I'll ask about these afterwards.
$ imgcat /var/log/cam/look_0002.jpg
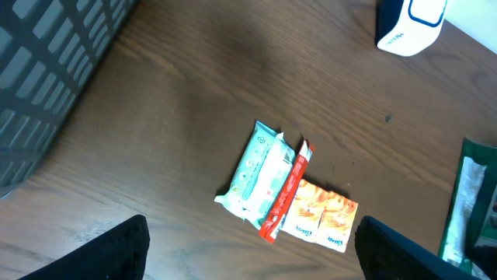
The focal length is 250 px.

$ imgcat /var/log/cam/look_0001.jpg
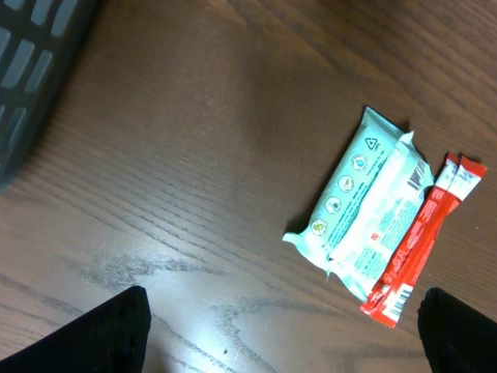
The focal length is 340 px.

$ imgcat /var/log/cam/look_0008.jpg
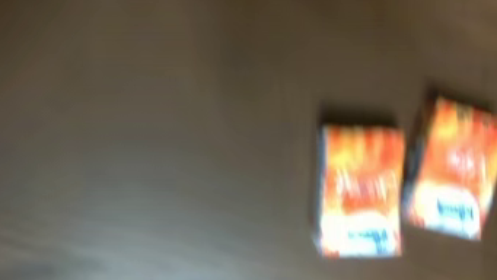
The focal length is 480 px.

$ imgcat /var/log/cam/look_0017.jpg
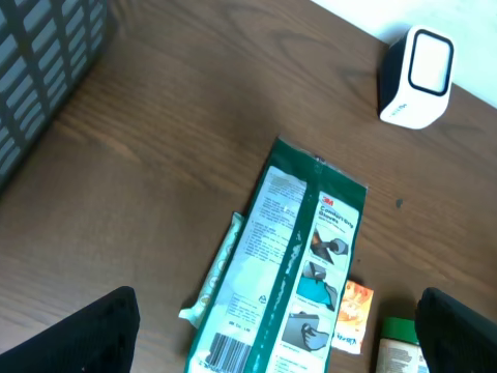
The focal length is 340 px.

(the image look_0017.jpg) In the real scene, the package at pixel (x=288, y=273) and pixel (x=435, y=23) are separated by 439mm, point to point.
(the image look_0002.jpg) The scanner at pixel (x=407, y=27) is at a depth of 404mm.
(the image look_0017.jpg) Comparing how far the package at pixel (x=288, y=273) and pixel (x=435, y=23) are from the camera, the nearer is the package at pixel (x=288, y=273).
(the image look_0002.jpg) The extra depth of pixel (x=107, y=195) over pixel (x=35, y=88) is 124mm.
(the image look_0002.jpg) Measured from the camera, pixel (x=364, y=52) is 444mm away.
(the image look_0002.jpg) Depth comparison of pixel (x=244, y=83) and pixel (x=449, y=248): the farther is pixel (x=449, y=248).
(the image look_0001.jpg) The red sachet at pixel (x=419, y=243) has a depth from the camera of 259mm.
